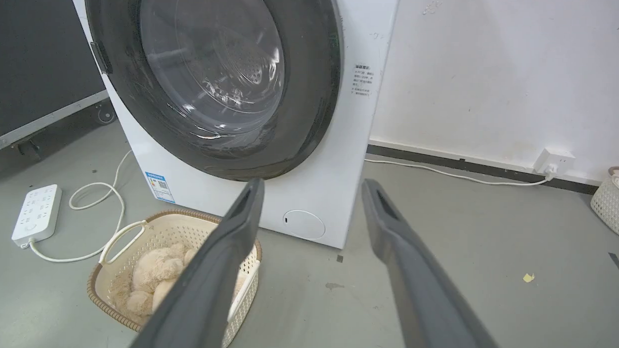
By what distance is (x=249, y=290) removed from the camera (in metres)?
0.502

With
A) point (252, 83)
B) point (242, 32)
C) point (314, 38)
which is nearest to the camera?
point (314, 38)

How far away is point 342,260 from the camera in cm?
66.6

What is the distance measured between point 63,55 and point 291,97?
1.126m

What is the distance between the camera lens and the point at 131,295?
1.565 ft

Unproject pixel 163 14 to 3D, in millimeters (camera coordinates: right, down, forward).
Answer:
(-269, -294, 433)

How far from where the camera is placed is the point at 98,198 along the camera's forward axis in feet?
2.617

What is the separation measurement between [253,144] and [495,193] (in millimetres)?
908

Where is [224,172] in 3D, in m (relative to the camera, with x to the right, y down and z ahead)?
(-0.187, -0.003, 0.533)

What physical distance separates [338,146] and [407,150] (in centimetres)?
63.3

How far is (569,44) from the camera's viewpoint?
671 millimetres

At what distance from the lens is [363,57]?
1.190 ft

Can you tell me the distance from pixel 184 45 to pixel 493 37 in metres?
0.849

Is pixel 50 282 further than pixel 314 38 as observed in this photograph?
Yes

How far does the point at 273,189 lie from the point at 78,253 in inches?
22.74

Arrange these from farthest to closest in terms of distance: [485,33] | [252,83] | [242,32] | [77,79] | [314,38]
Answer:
[77,79]
[485,33]
[252,83]
[242,32]
[314,38]

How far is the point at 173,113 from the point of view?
52.3 cm

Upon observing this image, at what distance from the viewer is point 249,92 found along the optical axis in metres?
0.491

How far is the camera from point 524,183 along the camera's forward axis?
927mm

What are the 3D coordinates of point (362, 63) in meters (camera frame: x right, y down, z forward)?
(0.080, -0.167, 0.368)

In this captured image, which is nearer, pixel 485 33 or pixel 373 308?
pixel 373 308

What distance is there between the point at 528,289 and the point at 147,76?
3.384ft

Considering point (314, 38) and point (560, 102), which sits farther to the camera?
point (560, 102)
